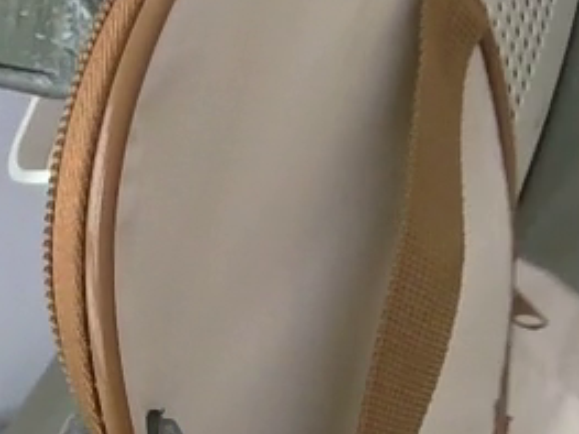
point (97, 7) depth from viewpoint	17.1 centimetres
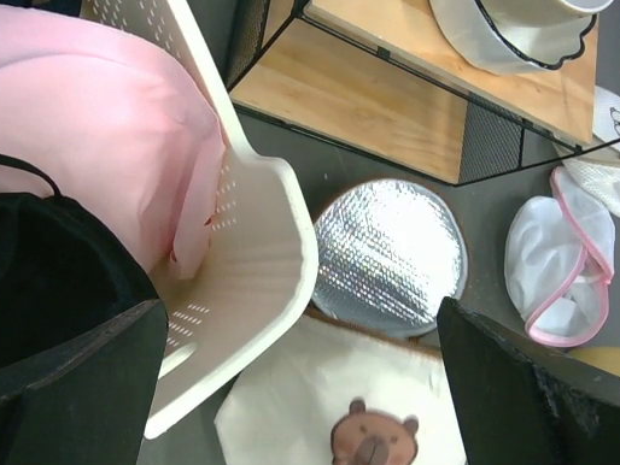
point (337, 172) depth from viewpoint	49.4 centimetres
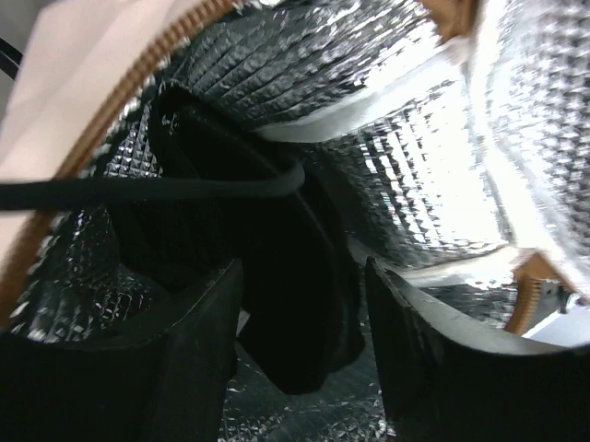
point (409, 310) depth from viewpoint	9.0 centimetres
